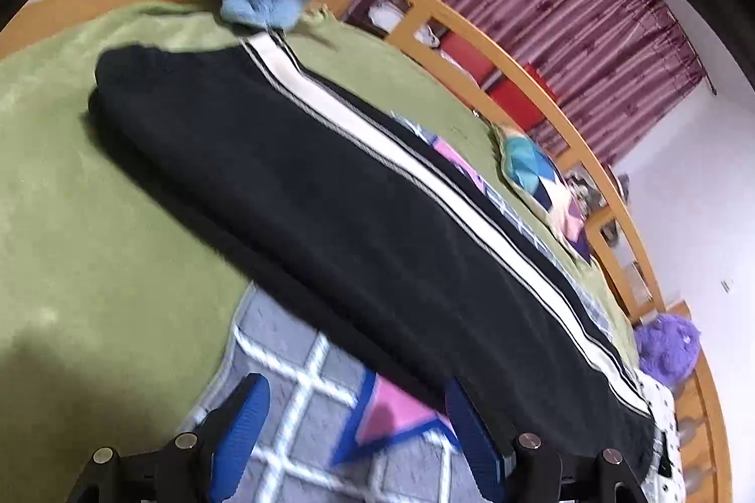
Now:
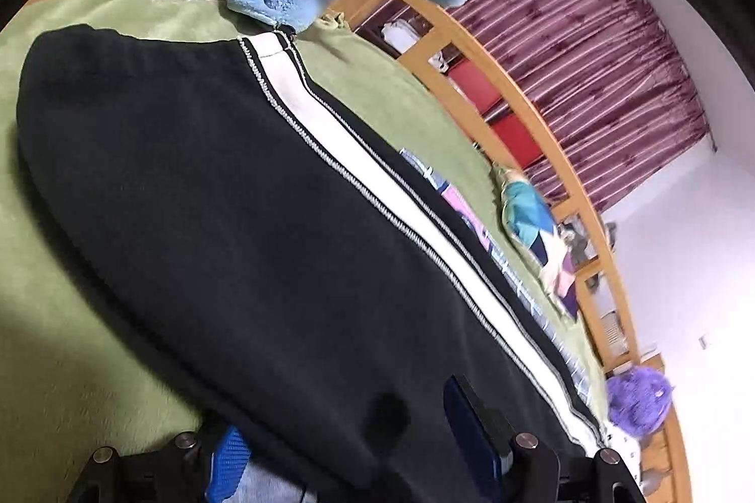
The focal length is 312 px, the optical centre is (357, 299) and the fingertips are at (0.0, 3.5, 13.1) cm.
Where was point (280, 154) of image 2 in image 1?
[285, 121]
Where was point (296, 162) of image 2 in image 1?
[299, 126]
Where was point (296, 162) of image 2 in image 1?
[299, 125]
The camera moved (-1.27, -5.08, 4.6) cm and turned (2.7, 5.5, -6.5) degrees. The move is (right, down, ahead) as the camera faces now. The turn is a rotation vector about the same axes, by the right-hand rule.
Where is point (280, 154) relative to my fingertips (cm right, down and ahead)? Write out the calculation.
In image 1: (285, 121)
Lens distortion: too large to triangulate
Depth ≈ 14.7 cm
Right of the camera ≈ -4.1 cm
Down from the camera ≈ -7.6 cm
From the fingertips = (right, down, depth) − fingertips = (-4.1, -7.6, 14.7) − (0.0, 3.5, 13.1) = (-4.1, -11.1, 1.6) cm
Is that point where the fingertips would close? no
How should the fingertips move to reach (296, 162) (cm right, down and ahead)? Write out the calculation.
In image 1: (299, 126)
Lens distortion: too large to triangulate
Depth ≈ 15.3 cm
Right of the camera ≈ -3.3 cm
Down from the camera ≈ -7.3 cm
From the fingertips = (right, down, depth) − fingertips = (-3.3, -7.3, 15.3) − (0.0, 3.5, 13.1) = (-3.3, -10.8, 2.2) cm
Is that point where the fingertips would close? no
